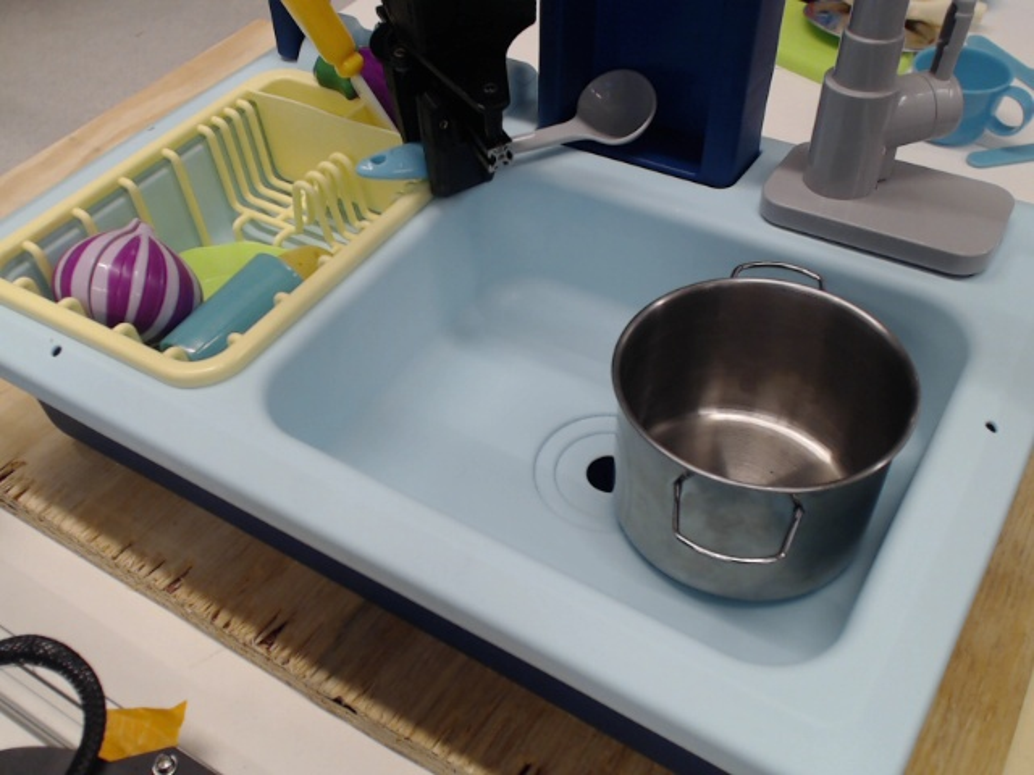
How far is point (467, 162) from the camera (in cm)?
38.3
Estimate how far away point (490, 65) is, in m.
0.337
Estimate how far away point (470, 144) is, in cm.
35.1
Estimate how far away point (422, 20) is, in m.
0.333
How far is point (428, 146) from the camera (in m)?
0.365
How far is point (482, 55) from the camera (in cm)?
34.0
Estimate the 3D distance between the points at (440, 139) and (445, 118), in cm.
0.9
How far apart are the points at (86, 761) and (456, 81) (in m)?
0.235
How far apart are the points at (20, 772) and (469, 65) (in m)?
0.254
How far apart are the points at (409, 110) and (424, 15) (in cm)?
6.5
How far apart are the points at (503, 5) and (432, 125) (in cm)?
4.8
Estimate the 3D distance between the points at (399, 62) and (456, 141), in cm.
4.2
